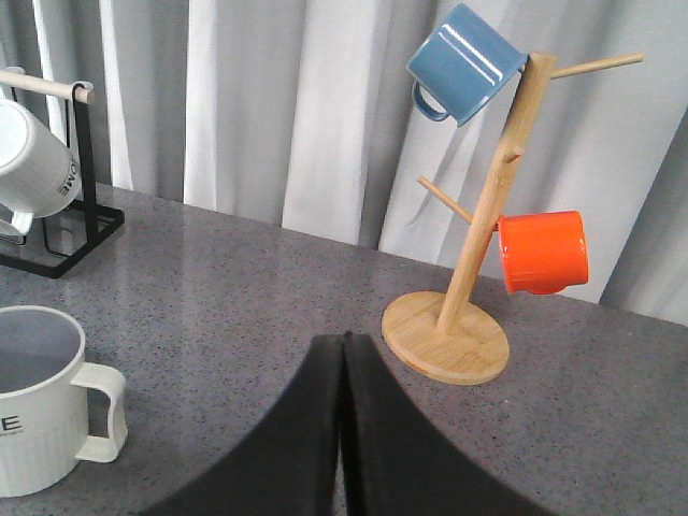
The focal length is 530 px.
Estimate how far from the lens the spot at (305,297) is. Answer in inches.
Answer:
22.8in
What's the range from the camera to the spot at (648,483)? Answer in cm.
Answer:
44.0cm
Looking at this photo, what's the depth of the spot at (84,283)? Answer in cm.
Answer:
53.8cm
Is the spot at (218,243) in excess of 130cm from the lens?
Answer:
no
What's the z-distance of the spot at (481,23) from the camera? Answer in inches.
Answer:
16.1in
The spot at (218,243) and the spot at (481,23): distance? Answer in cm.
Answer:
38.3cm
